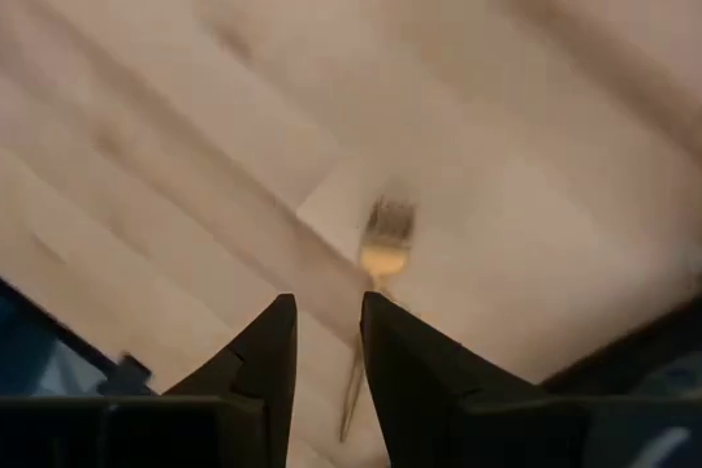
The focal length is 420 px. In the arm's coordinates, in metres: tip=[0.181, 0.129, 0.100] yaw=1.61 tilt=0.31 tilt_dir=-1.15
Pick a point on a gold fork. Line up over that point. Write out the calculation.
Gold fork: pixel (390, 226)
Where the gripper would land: (380, 179)
Gap right in the picture ≈ 0.007 m
Gap up in the picture ≈ -0.024 m
Picture right, in the arm's axes = (cos(yaw), sin(yaw)) = (cos(1.61), sin(1.61)) = (-0.039, 0.999)
Picture up, in the arm's axes = (-sin(yaw), cos(yaw)) = (-0.999, -0.039)
Move = gap right × picture right + gap up × picture up = 0.007 × (-0.039, 0.999) + (-0.024) × (-0.999, -0.039) = (0.024, 0.008) m
Goal = tip + move = (0.181, 0.129) + (0.024, 0.008) = (0.205, 0.137) m
Distance to move = √(0.024² + 0.008²) = 0.025 m
Already lined up (within 0.02 m)? 0.025 ≥ 0.02, so no
